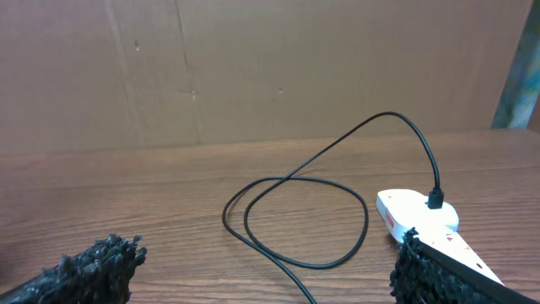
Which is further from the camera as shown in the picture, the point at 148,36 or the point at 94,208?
the point at 148,36

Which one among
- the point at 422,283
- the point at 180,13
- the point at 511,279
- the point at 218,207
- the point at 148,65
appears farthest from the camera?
the point at 148,65

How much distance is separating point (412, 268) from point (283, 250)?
264 millimetres

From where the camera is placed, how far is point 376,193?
426 millimetres

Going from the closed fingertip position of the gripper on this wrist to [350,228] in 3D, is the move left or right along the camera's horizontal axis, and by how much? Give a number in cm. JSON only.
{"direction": "right", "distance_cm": 10.9}

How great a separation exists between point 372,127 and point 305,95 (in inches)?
6.76

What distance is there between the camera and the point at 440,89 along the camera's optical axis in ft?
1.924

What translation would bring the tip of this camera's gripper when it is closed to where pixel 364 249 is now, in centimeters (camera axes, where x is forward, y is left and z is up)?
(23.1, -11.5, -8.3)

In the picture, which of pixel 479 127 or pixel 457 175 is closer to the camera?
pixel 457 175

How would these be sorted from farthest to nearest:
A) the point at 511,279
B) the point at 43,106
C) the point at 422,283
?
1. the point at 43,106
2. the point at 511,279
3. the point at 422,283

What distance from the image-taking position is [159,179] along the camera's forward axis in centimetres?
51.1

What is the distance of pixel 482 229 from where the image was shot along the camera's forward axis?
1.122ft

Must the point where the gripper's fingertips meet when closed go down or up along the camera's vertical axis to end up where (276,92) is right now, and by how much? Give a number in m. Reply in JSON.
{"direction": "up", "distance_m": 0.162}

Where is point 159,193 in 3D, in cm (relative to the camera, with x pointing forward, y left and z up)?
(46.9, 18.6, -7.4)

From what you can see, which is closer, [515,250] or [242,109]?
[515,250]

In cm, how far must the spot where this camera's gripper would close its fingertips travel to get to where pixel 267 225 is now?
29.0

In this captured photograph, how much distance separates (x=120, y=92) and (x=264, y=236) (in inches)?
18.51

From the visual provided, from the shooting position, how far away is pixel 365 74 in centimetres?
57.7

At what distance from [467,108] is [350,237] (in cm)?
47.3

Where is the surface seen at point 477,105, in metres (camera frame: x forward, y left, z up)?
(0.600, -0.464, 0.099)

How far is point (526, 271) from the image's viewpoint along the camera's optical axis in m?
0.285

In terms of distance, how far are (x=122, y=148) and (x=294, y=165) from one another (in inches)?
16.66

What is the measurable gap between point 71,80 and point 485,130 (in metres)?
0.921

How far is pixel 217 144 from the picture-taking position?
64.0 cm

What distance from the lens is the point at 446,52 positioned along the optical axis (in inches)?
21.84

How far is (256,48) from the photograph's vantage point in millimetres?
559

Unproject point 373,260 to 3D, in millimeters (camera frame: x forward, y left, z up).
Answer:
(311, -121, -125)
